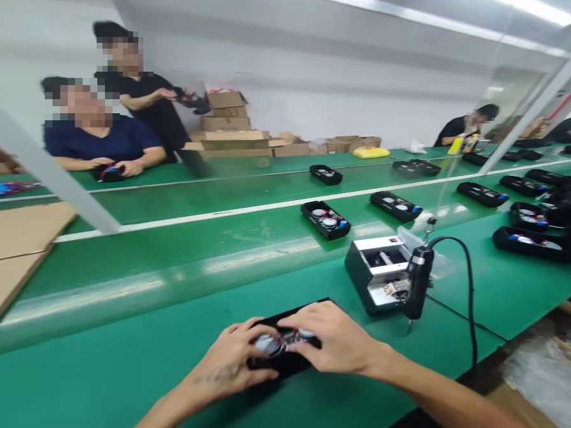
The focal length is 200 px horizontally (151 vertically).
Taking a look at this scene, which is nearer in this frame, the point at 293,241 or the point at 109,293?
the point at 109,293

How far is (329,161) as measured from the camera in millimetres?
1392

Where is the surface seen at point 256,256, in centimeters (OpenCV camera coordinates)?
(-7.9, 16.5, 61.9)

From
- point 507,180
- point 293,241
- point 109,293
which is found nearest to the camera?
point 109,293

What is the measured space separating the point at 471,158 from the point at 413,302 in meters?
1.900

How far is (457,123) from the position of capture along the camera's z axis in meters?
1.848

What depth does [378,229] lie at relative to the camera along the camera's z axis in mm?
774

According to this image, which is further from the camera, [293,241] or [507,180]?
[507,180]

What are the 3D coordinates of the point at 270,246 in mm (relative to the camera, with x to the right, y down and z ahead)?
(-44, 141, 681)

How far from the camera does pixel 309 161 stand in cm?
138.9

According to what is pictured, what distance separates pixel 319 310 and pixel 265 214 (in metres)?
0.551

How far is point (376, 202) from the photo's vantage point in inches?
33.25

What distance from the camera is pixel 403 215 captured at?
0.777 m

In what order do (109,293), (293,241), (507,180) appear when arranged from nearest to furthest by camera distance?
(109,293) < (293,241) < (507,180)

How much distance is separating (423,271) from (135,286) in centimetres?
63.0

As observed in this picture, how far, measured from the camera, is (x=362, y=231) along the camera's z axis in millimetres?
777

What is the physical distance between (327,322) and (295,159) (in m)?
1.337

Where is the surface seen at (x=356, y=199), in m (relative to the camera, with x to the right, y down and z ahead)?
(0.312, -0.086, 0.847)

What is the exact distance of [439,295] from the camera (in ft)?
1.517

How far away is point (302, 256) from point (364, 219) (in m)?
0.384

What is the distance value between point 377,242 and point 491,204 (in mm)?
881

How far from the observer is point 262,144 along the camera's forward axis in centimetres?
115.4
